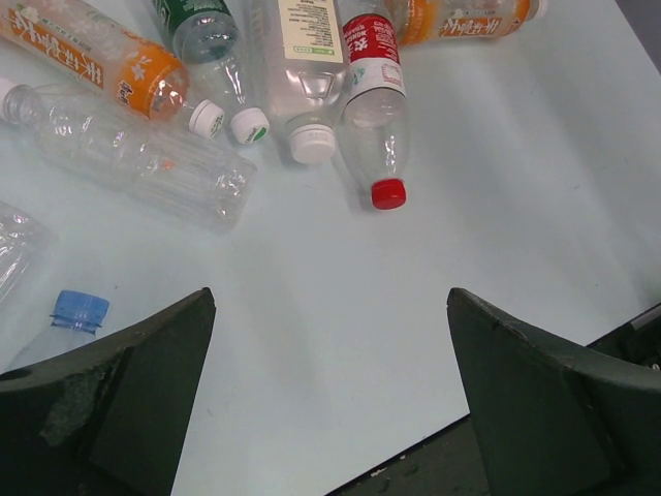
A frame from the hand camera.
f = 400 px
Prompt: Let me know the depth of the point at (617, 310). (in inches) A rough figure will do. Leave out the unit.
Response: 18

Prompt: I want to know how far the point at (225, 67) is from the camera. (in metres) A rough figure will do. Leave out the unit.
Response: 0.35

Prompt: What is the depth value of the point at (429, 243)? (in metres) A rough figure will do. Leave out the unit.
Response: 0.41

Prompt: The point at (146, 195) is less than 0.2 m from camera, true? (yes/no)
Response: no

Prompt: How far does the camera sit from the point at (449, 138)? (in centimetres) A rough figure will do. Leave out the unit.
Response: 45

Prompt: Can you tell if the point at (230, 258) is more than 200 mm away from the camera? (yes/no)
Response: yes

